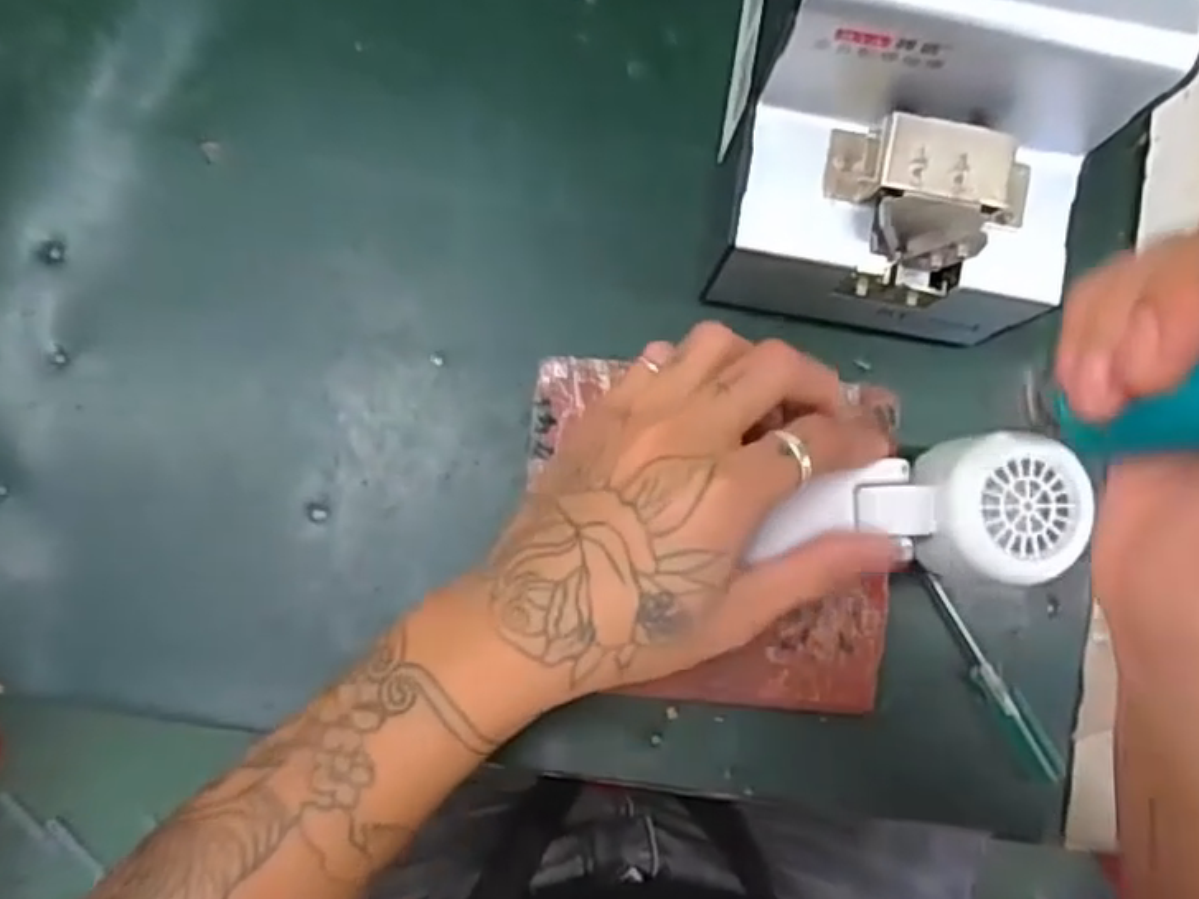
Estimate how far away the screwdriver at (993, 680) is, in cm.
41.4
